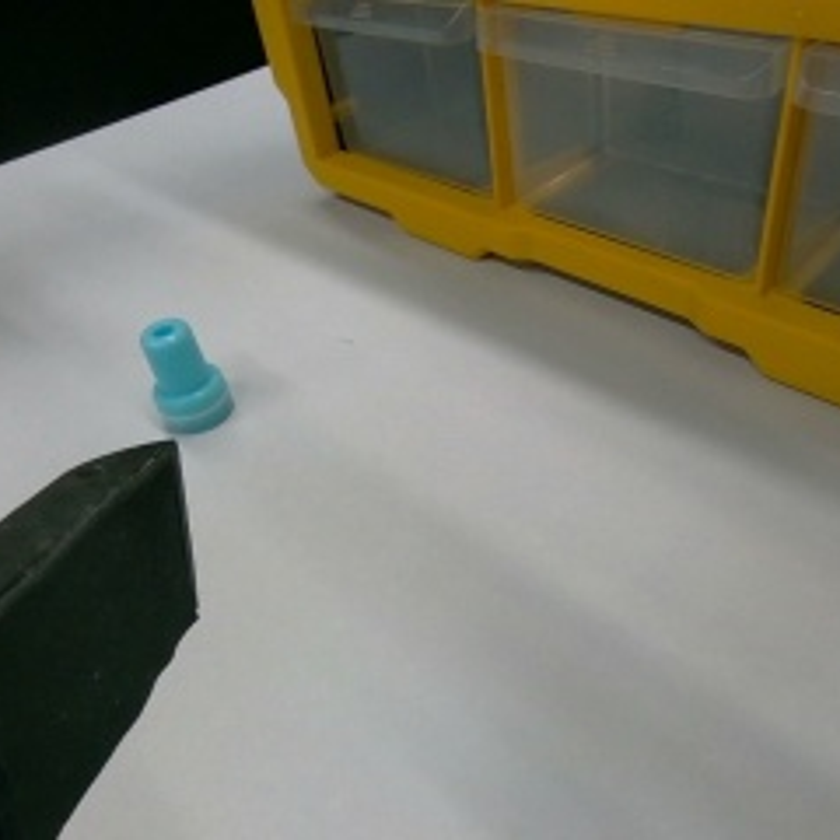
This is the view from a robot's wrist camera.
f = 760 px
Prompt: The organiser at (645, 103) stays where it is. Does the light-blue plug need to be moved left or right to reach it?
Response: right

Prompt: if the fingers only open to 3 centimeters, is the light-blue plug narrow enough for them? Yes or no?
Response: yes

